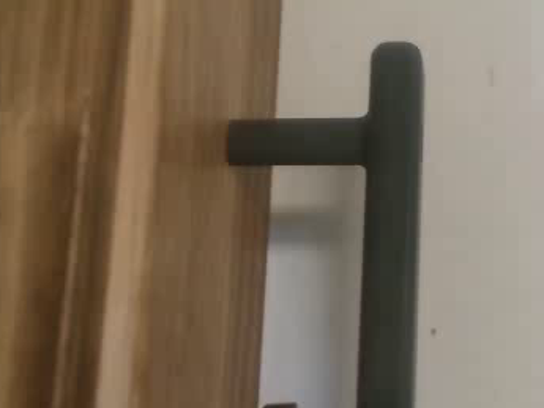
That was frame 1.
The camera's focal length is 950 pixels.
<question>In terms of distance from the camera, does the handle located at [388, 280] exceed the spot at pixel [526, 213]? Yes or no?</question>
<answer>No</answer>
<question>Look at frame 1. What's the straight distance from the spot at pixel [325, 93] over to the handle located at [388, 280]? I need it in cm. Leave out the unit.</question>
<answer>10.0</answer>
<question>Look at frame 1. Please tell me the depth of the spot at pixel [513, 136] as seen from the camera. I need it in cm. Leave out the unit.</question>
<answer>32.3</answer>
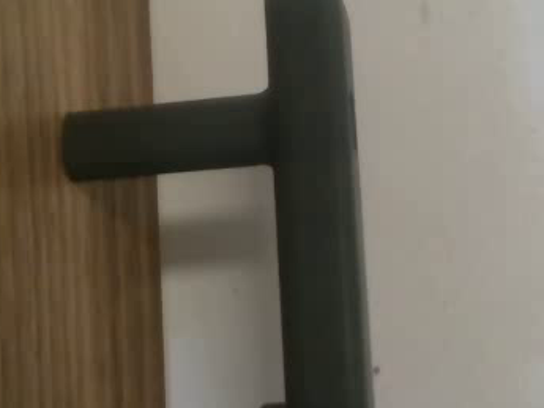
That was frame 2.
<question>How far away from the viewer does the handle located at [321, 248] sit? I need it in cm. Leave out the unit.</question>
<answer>15.1</answer>
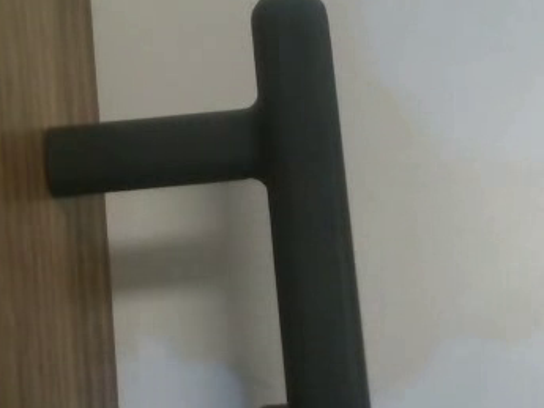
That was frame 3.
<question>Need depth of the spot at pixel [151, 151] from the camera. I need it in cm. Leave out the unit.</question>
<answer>16.9</answer>
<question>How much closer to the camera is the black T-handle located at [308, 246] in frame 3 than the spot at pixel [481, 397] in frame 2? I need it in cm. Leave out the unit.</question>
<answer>6.7</answer>
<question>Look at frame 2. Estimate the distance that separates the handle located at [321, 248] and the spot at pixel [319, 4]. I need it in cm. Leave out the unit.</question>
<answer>4.1</answer>
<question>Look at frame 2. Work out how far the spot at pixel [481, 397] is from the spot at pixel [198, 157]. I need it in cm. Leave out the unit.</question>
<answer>10.0</answer>
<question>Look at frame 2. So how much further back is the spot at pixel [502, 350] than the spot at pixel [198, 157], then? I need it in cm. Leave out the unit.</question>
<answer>5.5</answer>
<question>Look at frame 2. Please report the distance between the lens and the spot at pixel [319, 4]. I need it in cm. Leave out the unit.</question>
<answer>16.0</answer>
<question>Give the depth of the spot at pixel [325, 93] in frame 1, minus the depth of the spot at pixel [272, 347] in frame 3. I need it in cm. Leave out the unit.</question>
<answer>9.9</answer>
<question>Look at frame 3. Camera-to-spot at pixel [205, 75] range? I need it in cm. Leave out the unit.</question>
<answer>26.2</answer>
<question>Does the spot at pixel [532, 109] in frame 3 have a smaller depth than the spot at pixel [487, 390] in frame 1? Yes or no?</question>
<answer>Yes</answer>
